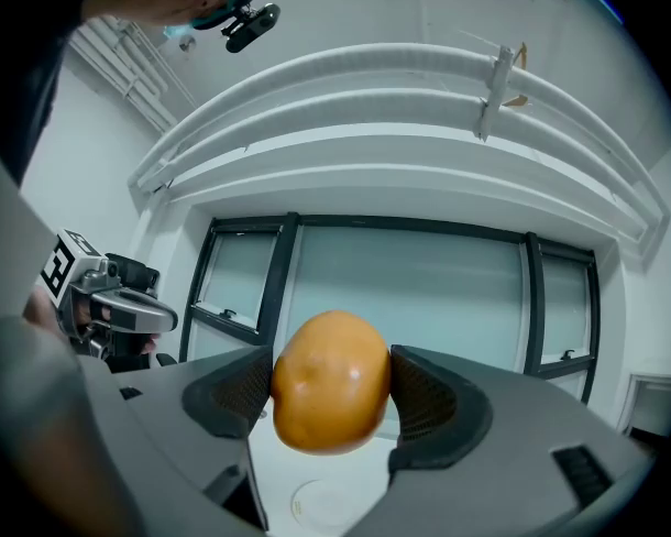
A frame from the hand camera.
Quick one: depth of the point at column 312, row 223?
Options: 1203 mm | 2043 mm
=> 1203 mm
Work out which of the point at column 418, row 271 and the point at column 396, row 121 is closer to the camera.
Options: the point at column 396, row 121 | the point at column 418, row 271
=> the point at column 396, row 121
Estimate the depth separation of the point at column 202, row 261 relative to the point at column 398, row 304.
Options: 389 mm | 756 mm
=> 389 mm
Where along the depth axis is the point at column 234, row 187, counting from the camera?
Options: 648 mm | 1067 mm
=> 1067 mm
